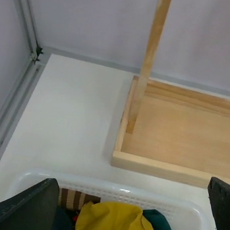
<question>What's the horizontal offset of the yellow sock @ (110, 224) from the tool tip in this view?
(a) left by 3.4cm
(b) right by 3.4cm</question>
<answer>a</answer>
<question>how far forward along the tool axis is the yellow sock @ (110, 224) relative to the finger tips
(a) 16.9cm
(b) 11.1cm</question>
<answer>b</answer>
